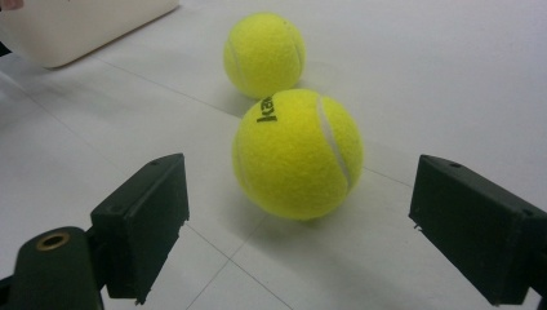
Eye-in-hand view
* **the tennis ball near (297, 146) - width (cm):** 6.0
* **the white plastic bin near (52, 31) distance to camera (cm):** 32.6
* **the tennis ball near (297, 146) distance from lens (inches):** 4.6
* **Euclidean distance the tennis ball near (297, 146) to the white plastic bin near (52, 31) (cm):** 36.8
